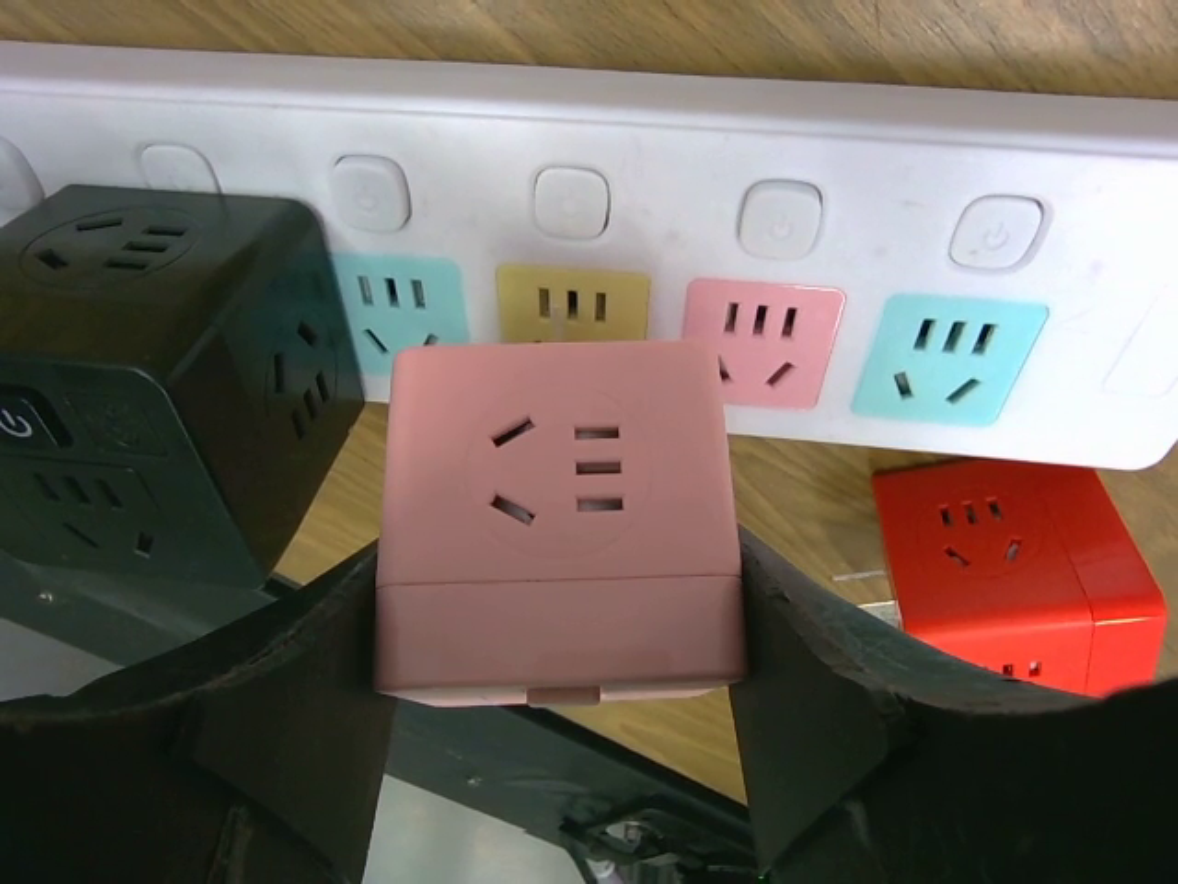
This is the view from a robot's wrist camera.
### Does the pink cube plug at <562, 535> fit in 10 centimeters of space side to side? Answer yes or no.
yes

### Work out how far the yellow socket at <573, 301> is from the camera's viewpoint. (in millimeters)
169 millimeters

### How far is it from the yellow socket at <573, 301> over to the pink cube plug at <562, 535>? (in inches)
2.8 inches

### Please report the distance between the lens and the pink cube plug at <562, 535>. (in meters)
0.117 meters

